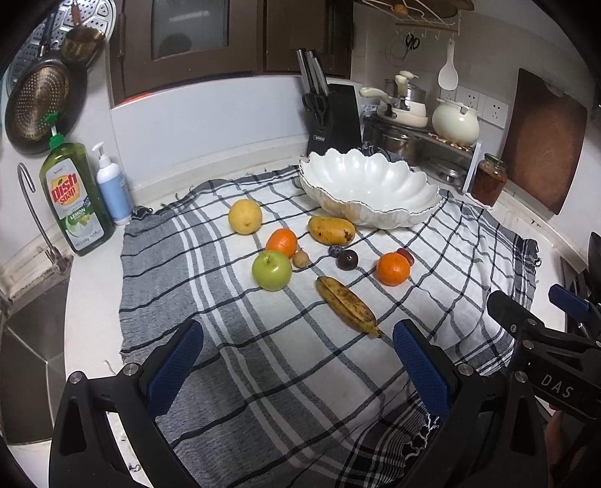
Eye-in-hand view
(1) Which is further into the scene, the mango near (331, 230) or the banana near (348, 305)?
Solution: The mango is the farther one.
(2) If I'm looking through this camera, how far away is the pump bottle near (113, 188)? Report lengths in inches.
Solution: The pump bottle near (113, 188) sits about 13.4 in away.
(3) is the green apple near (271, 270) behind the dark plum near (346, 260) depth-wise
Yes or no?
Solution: No.
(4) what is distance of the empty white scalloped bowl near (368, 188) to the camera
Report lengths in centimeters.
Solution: About 49.9 cm.
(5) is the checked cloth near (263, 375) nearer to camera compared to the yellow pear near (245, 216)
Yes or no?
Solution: Yes.
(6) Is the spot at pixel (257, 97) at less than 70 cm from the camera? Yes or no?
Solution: Yes.
